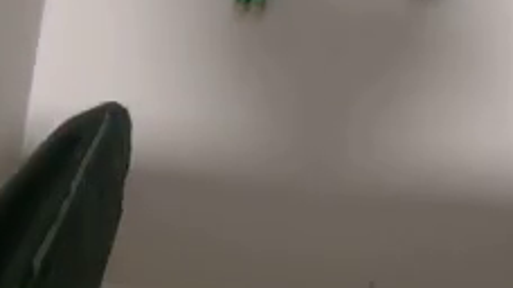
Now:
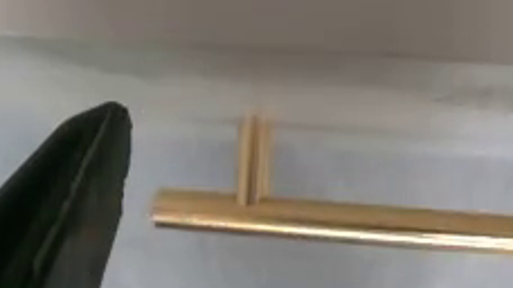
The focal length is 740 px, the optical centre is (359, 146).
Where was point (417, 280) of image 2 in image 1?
hidden
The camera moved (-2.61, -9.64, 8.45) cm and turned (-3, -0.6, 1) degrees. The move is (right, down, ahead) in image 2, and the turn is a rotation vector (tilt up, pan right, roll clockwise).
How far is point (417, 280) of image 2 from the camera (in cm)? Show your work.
Match in image 1: hidden, so can't triangulate
Depth ~ 59.4 cm
